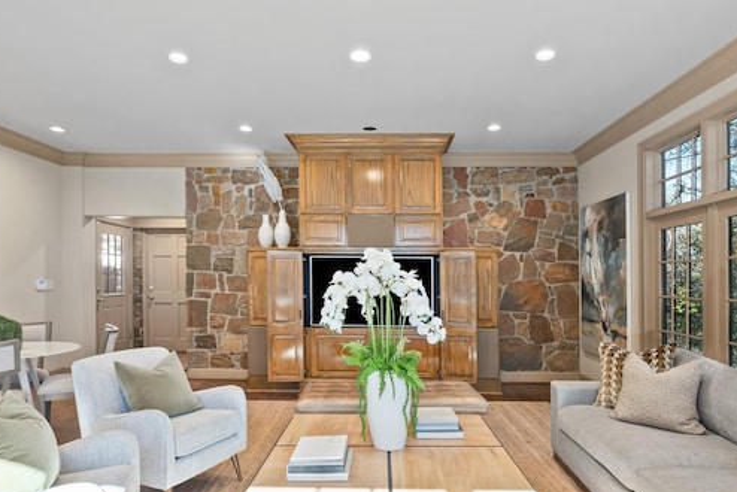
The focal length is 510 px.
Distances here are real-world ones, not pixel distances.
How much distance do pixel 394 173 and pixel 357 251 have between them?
92 centimetres

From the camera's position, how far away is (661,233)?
14.7ft

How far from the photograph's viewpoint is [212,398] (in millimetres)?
3091

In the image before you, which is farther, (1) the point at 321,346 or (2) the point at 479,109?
(1) the point at 321,346

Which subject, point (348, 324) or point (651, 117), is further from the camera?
point (348, 324)

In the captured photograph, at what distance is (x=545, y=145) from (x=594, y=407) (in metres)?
3.42

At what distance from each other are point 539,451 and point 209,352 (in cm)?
406

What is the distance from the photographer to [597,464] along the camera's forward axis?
2680mm

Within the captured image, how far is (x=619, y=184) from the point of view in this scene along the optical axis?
16.6ft

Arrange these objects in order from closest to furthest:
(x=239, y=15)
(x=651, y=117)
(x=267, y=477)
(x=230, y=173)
(x=267, y=477) → (x=239, y=15) → (x=651, y=117) → (x=230, y=173)

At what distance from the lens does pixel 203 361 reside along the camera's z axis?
6.12m

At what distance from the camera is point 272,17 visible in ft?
9.34

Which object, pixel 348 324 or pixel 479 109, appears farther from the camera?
pixel 348 324

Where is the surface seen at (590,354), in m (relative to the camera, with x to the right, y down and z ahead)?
(2.48, 1.22, 5.73)

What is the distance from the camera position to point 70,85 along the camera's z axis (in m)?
3.86

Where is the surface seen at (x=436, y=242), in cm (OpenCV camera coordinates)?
(72, -4, 545)

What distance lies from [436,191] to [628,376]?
116 inches

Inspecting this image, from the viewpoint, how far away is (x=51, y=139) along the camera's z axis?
17.9ft

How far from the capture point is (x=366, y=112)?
15.0 feet

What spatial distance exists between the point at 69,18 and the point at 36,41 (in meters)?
0.45

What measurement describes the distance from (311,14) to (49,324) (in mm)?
3894

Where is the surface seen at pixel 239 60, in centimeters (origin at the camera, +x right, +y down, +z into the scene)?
(-86, -124, 342)

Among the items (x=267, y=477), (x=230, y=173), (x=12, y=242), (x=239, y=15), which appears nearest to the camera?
(x=267, y=477)
